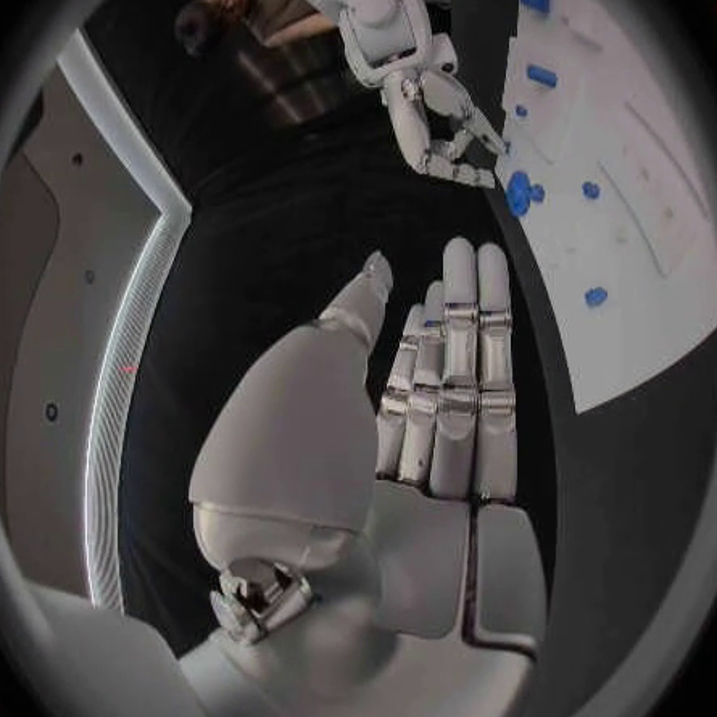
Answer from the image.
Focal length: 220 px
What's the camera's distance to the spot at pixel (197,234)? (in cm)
around 110 cm

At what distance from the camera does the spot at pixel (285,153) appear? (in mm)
around 1199 mm

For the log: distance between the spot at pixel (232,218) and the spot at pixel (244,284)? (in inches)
around 20 in

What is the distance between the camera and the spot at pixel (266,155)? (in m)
around 1.19 m

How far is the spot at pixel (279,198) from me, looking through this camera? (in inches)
around 42 in

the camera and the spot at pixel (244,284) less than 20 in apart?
no

